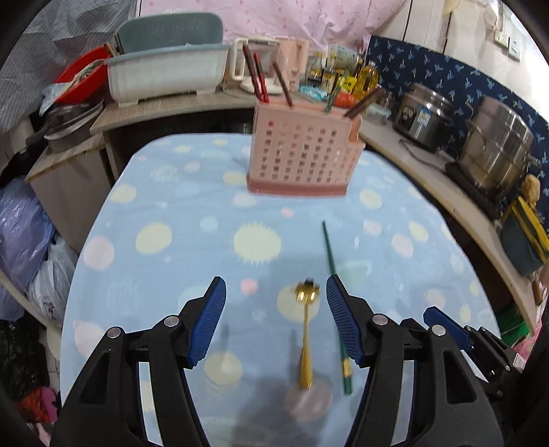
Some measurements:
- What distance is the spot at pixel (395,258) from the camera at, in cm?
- around 28.9 cm
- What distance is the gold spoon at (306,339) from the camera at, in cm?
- around 19.1 cm
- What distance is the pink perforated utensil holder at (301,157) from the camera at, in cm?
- around 31.0 cm
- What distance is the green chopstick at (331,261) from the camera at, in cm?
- around 26.8 cm
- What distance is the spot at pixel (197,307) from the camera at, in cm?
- around 8.5 cm
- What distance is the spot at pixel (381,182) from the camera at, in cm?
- around 45.7 cm
